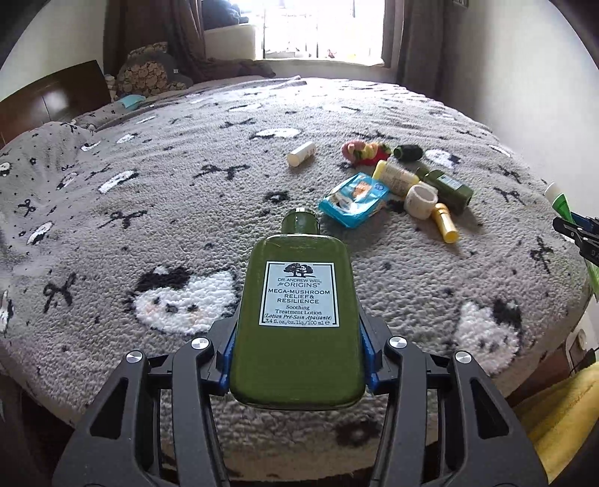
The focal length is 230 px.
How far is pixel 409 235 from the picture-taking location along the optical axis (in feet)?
0.681

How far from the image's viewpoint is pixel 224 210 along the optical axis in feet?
0.766

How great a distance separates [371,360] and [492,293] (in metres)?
0.168

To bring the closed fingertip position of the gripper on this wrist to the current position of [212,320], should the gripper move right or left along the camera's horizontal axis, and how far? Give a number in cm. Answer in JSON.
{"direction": "left", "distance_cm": 6.2}

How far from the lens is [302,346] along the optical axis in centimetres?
7.4

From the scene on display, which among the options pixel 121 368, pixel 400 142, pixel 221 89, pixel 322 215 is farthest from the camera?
pixel 221 89

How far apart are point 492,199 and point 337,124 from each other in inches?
12.79

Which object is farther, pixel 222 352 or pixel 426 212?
pixel 426 212

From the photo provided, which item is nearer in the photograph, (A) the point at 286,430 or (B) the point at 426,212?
(A) the point at 286,430

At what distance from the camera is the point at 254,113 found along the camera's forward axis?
0.497 metres

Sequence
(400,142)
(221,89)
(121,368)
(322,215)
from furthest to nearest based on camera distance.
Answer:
(221,89) > (400,142) > (322,215) > (121,368)

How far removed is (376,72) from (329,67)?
14.31 inches

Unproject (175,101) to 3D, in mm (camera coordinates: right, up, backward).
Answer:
(-554, 616, -772)

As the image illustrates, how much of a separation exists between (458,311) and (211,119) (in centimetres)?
60.6

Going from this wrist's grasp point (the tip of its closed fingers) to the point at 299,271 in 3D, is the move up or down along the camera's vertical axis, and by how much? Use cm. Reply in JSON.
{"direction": "up", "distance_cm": 2.2}

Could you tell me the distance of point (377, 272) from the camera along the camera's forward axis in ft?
0.576

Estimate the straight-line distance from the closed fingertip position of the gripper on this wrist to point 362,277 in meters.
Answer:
0.065

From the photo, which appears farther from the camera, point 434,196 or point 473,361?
point 434,196

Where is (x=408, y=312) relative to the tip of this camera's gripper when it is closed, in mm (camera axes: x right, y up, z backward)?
(79, -17, -19)

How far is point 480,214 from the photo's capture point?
23.2 cm

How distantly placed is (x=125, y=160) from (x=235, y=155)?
285 millimetres

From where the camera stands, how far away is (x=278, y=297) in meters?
0.088

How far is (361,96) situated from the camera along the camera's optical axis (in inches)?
25.29

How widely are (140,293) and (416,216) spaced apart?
0.278m

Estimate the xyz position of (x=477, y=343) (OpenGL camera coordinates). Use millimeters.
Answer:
(138, -80, -126)

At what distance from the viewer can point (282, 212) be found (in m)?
0.228

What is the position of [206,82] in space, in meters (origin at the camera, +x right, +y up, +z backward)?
(-0.613, 1.039, -1.155)
